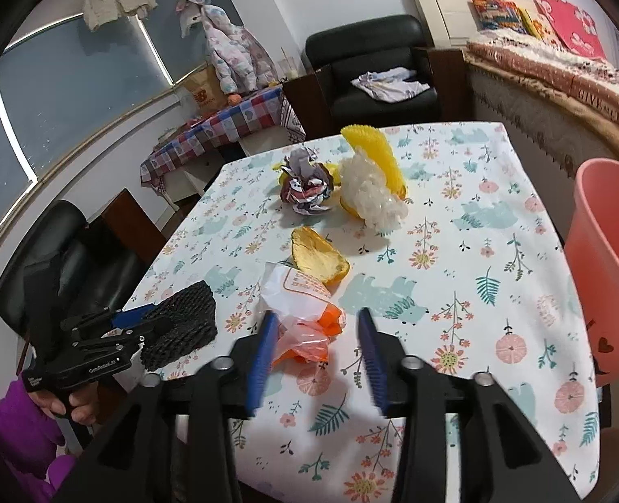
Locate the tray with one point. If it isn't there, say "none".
none
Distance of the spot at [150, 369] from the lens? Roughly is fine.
0.19 meters
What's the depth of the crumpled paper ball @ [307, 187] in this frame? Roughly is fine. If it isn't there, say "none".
0.26 meters
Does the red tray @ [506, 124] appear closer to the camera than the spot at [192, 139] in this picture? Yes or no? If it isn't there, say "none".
none
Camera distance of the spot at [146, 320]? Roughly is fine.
0.20 meters
